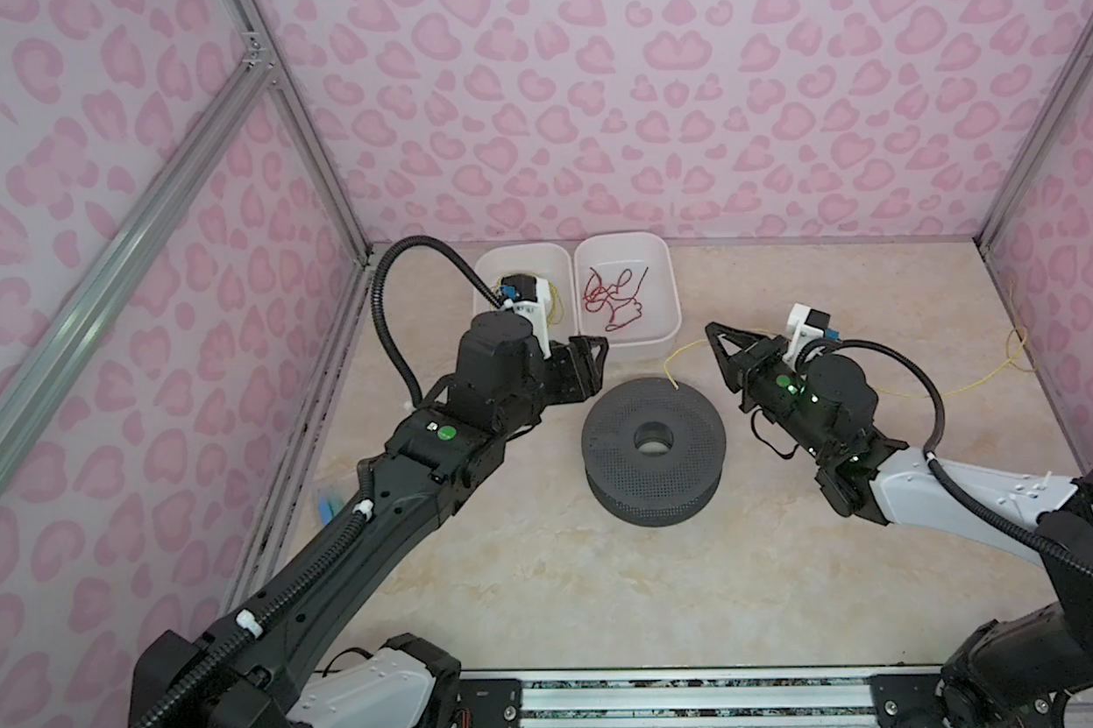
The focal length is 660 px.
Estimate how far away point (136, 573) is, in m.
0.738
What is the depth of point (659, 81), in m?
1.017
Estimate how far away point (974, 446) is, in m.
0.967
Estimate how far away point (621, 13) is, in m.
0.942
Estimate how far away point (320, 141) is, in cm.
107.7
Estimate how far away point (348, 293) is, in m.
1.226
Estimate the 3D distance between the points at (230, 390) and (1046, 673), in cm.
99.2
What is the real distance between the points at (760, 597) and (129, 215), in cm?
86.4
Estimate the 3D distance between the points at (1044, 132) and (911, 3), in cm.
33.4
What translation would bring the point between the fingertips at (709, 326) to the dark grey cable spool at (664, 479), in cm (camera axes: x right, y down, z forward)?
-5.4, 20.3, 4.3
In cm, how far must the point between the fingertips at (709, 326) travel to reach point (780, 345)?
11.3
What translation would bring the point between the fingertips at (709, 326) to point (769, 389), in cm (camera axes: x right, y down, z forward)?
5.7, 6.7, -8.6
